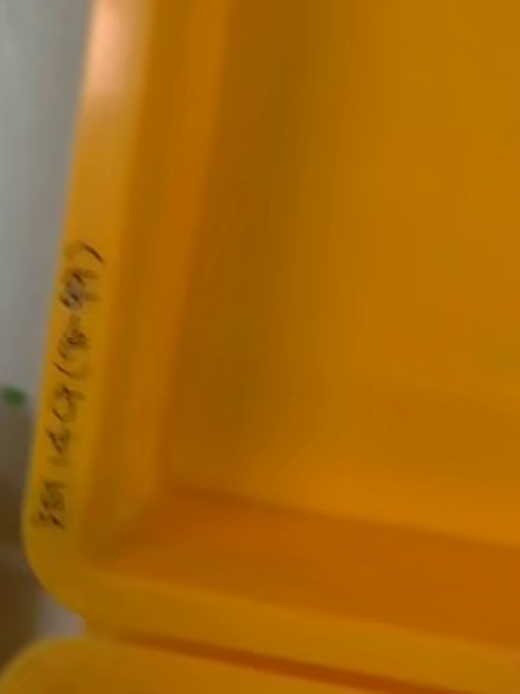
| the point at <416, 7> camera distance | 259mm |
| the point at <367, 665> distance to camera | 224mm |
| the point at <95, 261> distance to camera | 218mm |
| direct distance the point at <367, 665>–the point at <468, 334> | 110mm |
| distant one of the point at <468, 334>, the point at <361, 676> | the point at <468, 334> |
